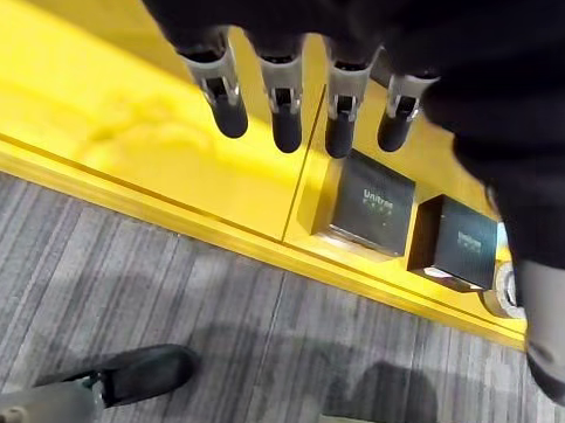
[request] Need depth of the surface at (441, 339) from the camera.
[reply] 67.6cm
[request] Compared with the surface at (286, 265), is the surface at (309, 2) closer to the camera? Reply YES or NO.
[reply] YES
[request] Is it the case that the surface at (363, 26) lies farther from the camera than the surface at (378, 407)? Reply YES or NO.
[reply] NO
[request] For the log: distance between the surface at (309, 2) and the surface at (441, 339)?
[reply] 72.2cm
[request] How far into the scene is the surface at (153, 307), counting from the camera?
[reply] 53.5cm
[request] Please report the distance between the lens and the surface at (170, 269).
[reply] 55.6cm
